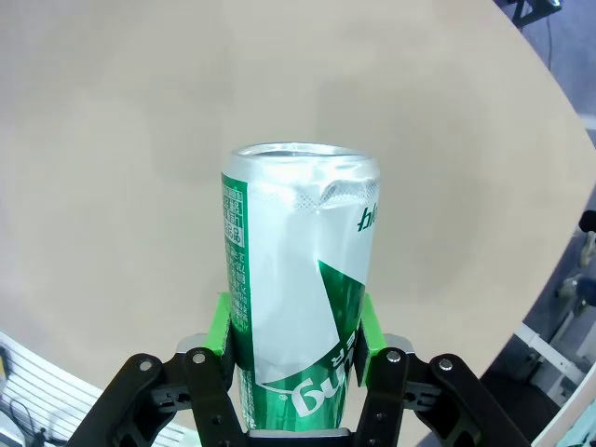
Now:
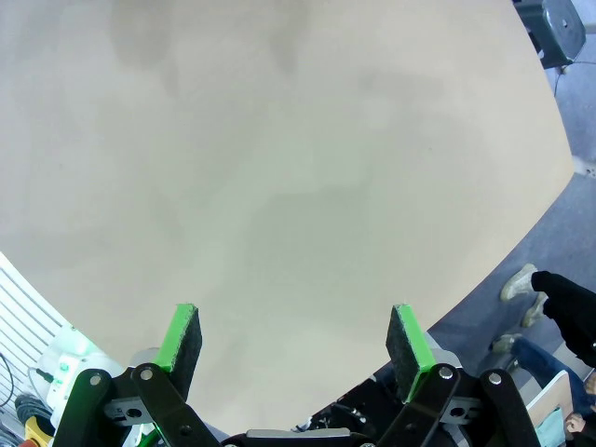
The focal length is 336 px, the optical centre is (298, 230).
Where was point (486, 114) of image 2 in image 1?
[518, 160]
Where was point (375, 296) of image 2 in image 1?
[456, 343]
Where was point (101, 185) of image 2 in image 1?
hidden
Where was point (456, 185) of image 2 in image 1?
[504, 234]
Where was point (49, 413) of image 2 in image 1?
out of view
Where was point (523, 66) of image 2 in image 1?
[540, 94]
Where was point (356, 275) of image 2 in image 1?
[438, 335]
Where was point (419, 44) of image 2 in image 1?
[449, 125]
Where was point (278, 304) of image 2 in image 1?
hidden
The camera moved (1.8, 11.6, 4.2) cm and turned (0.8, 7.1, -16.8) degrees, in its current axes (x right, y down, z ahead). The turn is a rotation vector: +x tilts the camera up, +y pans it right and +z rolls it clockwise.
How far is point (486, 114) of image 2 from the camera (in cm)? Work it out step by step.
Same point in image 1: (518, 160)
Lens distortion: too large to triangulate
Depth: about 29.8 cm
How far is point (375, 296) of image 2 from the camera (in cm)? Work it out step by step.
Same point in image 1: (456, 343)
Lens distortion: too large to triangulate
Depth: about 33.6 cm
